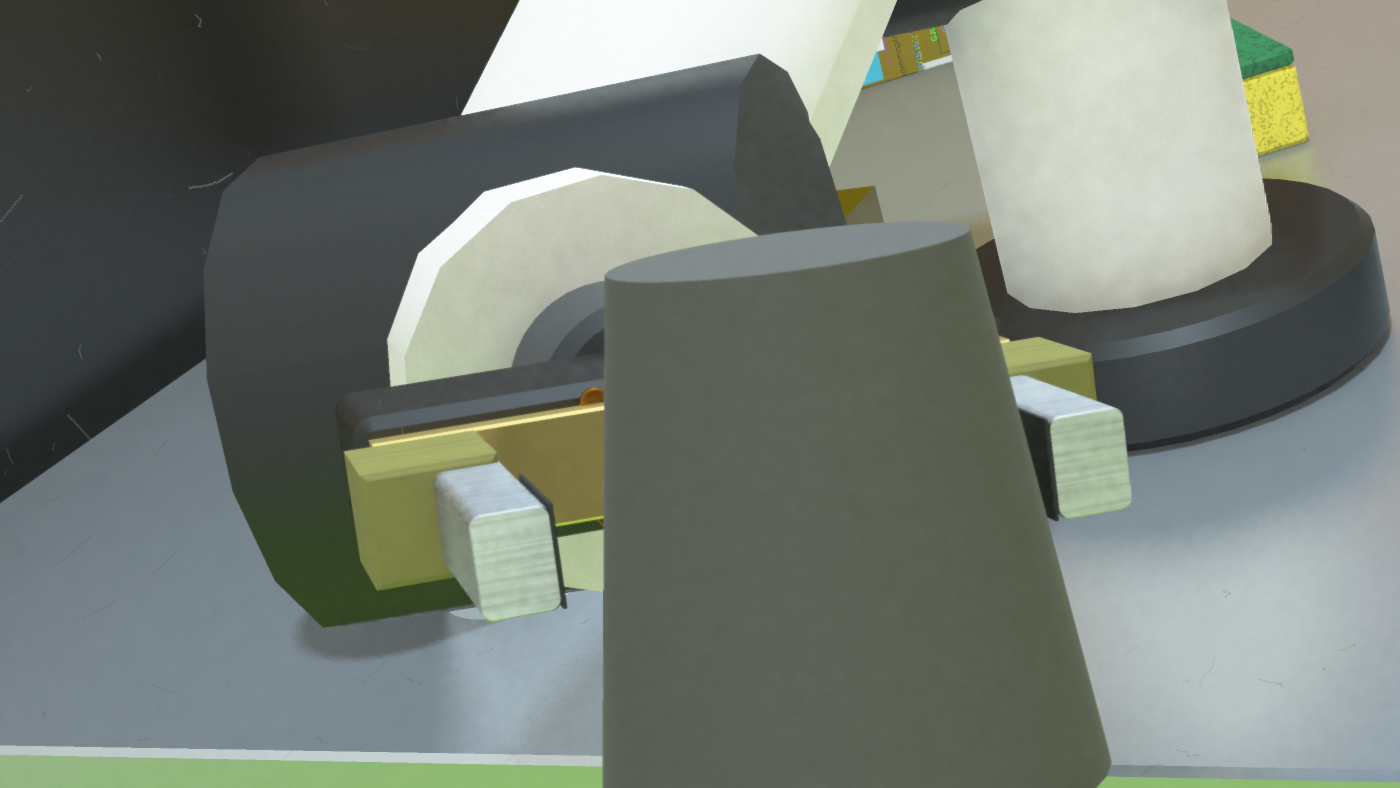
From where the camera sits, does the point at (x=550, y=387) lie nearer than the cup at (x=828, y=527)?
[A] No [B] Yes
[A] No
Checking: how far is the point at (x=283, y=108) from my camera right now?
[A] 27.3 inches [B] 91.2 inches [C] 166.6 inches [D] 49.9 inches
[D] 49.9 inches
Looking at this photo, is the point at (x=1291, y=74) or the point at (x=654, y=503) farther from where the picture was taken?
[A] the point at (x=1291, y=74) [B] the point at (x=654, y=503)
[A] the point at (x=1291, y=74)
depth check: the point at (x=598, y=546) vs the point at (x=1321, y=289), which is farther
[A] the point at (x=598, y=546) [B] the point at (x=1321, y=289)
[B] the point at (x=1321, y=289)
Give me the depth of the point at (x=629, y=603).
[A] 29.7 inches [B] 15.6 inches [C] 8.2 inches [D] 4.3 inches
[B] 15.6 inches
